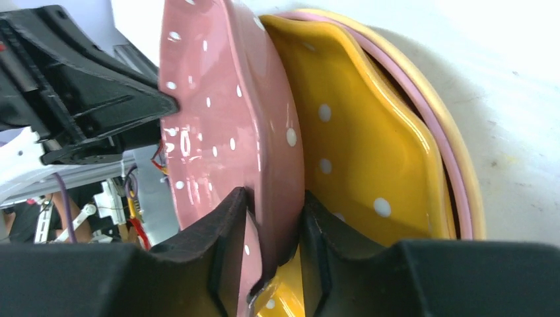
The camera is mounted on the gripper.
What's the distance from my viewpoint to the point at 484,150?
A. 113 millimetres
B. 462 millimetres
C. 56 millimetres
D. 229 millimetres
A
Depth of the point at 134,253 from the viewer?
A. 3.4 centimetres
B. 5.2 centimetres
A
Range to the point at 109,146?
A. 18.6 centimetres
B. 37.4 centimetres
B
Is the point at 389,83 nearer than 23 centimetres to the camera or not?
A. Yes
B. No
A
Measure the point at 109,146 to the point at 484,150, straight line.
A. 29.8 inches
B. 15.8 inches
B
